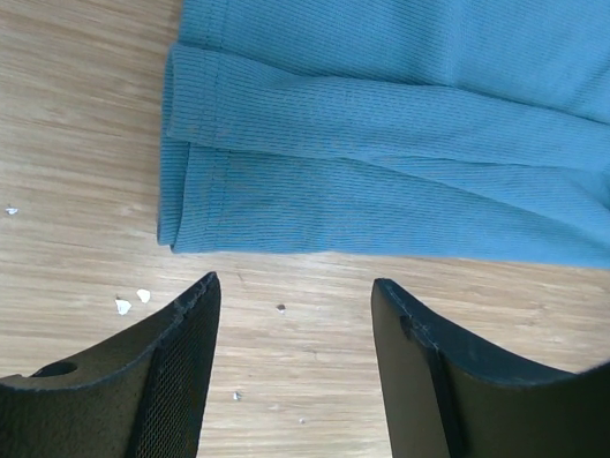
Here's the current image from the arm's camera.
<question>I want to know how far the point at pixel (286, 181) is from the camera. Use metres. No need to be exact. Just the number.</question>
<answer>0.19</answer>
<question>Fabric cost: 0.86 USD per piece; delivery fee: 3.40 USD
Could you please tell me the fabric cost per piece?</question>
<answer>The fabric cost is 0.86 USD per piece.</answer>
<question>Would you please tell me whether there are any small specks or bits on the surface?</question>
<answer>Yes, there are a few small specks and bits scattered on the surface.</answer>
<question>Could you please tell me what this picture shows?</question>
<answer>A piece of blue ribbed fabric with a folded edge lies on a light wooden surface, with two dark, ridged gripper fingers reaching in from the bottom of the view.</answer>
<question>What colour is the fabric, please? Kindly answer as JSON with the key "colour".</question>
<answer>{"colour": "blue"}</answer>
